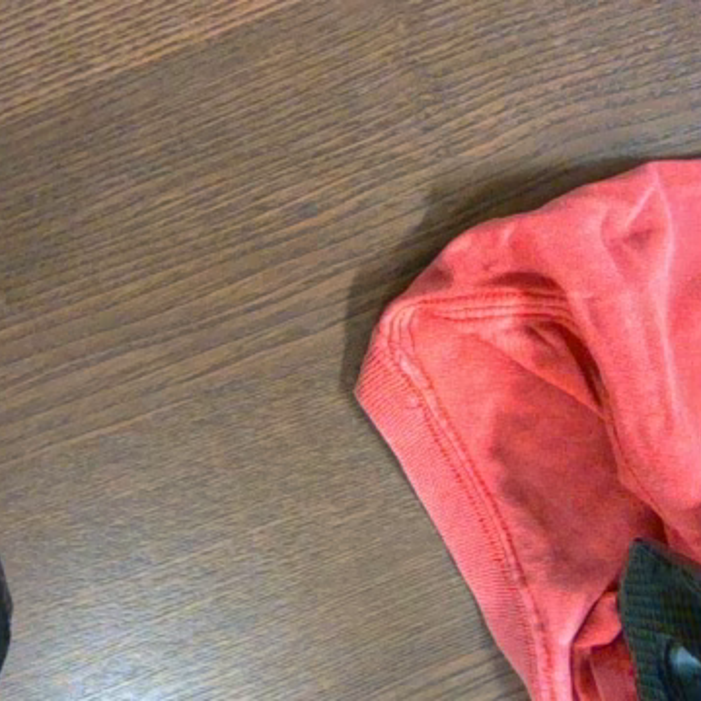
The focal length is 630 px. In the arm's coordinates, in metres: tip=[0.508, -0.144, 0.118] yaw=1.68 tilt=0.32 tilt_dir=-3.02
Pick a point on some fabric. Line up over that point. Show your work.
Fabric: pixel (653, 370)
Going straight down, the gripper lands at: (316, 402)
Error right in the image: about 0.101 m
Error up in the image: about 0.016 m
Image right, in the arm's axes = (cos(yaw), sin(yaw)) = (cos(1.68), sin(1.68)) = (-0.109, 0.994)
Image up, in the arm's axes = (-sin(yaw), cos(yaw)) = (-0.994, -0.109)
Move = error right * image right + error up * image up = 0.101 * (-0.109, 0.994) + 0.016 * (-0.994, -0.109) = (-0.027, 0.099) m
Target = tip + move = (0.508, -0.144) + (-0.027, 0.099) = (0.481, -0.045) m
Length of the move = sqrt((-0.027)^2 + 0.099^2) = 0.103 m
Lined up before moving (within 0.02 m)? 0.103 >= 0.02, so no
